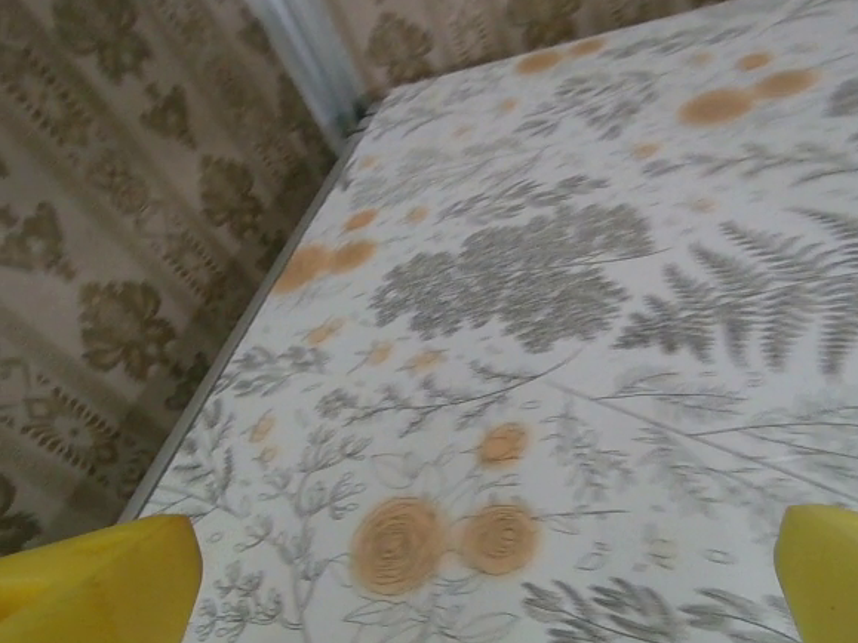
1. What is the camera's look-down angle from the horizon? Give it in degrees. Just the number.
40
